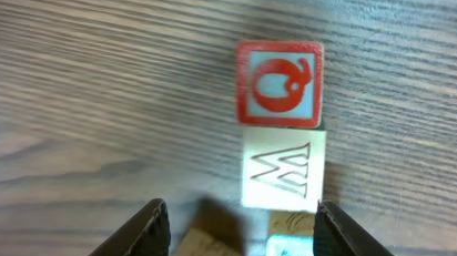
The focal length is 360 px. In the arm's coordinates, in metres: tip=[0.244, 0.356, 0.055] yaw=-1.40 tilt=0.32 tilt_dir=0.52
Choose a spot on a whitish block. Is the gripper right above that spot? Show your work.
Whitish block: pixel (283, 151)
Going straight down, the gripper lands at: (250, 171)
Offset right in the picture: about 0.012 m
Offset up in the picture: about 0.008 m
Picture right, in the arm's axes = (cos(yaw), sin(yaw)) = (cos(-1.40), sin(-1.40)) = (0.170, -0.985)
Picture up, in the arm's axes = (-sin(yaw), cos(yaw)) = (0.985, 0.170)
Move = offset right * picture right + offset up * picture up = 0.012 * (0.170, -0.985) + 0.008 * (0.985, 0.170) = (0.010, -0.010) m
New position = tip + move = (0.244, 0.356) + (0.010, -0.010) = (0.254, 0.346) m
Distance to move = sqrt(0.010^2 + (-0.010)^2) = 0.014 m
Lined up (within 0.02 m)? 0.014 < 0.02, so yes
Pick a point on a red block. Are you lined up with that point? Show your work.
Red block: pixel (278, 72)
Going straight down, the gripper lands at: (250, 171)
Offset right in the picture: about 0.009 m
Offset up in the picture: about 0.036 m
Picture right, in the arm's axes = (cos(yaw), sin(yaw)) = (cos(-1.40), sin(-1.40)) = (0.170, -0.985)
Picture up, in the arm's axes = (-sin(yaw), cos(yaw)) = (0.985, 0.170)
Move = offset right * picture right + offset up * picture up = 0.009 * (0.170, -0.985) + 0.036 * (0.985, 0.170) = (0.037, -0.003) m
New position = tip + move = (0.244, 0.356) + (0.037, -0.003) = (0.281, 0.353) m
Distance to move = sqrt(0.037^2 + (-0.003)^2) = 0.037 m
Lined up (within 0.02 m)? 0.037 >= 0.02, so no
